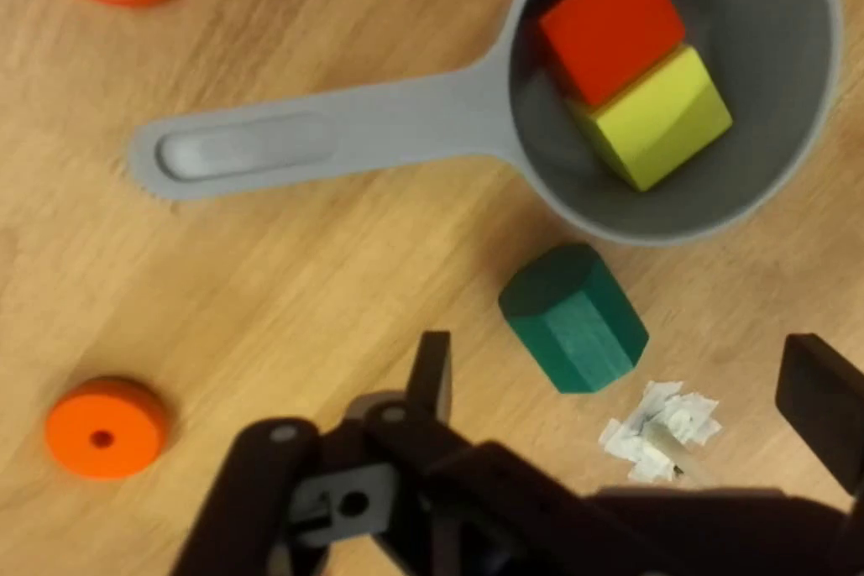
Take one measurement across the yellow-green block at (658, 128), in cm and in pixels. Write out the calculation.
Physical span ≈ 2.9 cm
Endpoints: (635, 82), (678, 166)
Apparent span = √((678 - 635)² + (166 - 82)²) = 94 px
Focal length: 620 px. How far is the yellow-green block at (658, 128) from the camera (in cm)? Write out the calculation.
Depth = focal length × physical span / apparent span = 620 × 2.9 / 94 = 19.1 cm
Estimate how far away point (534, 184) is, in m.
0.150
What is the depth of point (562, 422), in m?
0.251
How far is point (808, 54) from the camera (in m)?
0.158
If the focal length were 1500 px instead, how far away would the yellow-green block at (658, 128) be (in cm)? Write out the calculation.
Depth = focal length × physical span / apparent span = 1500 × 2.9 / 94 = 46.3 cm
